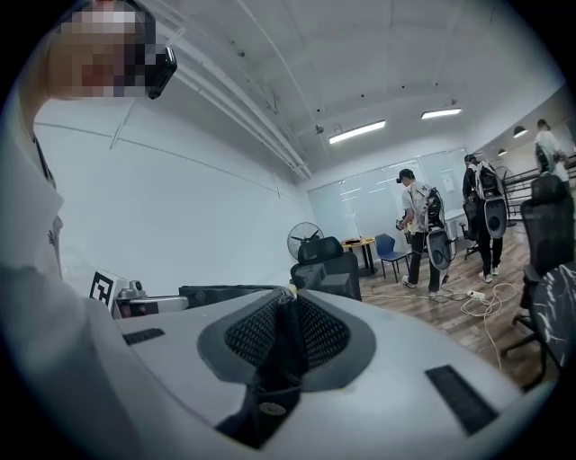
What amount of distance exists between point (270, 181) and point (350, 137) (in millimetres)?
2667

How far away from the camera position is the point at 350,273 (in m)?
0.96

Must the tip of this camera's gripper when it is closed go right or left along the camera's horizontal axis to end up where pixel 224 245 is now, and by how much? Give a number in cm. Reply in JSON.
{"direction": "left", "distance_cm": 65.0}

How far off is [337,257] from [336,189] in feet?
9.73

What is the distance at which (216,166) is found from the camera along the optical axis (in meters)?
1.43

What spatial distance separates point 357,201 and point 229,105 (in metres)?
3.37

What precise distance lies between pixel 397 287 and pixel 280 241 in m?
2.10

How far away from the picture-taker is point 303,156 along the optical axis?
11.532 ft

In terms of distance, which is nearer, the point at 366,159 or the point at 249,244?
the point at 249,244

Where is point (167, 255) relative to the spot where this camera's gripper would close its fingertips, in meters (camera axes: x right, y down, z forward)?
(-0.890, 0.162, 0.683)

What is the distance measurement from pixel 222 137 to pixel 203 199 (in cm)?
111.1

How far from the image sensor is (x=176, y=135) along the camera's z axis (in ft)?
3.29

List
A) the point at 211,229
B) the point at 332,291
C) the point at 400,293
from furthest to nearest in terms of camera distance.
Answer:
1. the point at 400,293
2. the point at 211,229
3. the point at 332,291

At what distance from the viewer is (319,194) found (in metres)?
3.74

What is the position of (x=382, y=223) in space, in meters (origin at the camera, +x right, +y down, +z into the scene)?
(2.397, -0.082, 3.108)

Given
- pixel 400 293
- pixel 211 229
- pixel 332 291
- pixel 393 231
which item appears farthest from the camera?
pixel 393 231

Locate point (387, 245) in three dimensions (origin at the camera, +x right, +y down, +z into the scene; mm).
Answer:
(1907, 379, 2316)

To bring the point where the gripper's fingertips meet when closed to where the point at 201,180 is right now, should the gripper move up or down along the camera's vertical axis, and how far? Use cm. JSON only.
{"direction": "up", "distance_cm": 53.0}

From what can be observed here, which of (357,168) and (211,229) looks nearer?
(211,229)

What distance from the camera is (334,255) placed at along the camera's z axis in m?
1.03

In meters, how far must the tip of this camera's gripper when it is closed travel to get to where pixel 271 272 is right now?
1.82

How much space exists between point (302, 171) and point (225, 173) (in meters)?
2.31

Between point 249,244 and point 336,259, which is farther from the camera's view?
point 249,244

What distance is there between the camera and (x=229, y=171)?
1614 millimetres

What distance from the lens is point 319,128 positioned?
2.02 meters

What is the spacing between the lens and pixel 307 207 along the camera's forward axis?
12.645 ft

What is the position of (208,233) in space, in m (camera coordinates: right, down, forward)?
(-0.763, 0.063, 1.159)
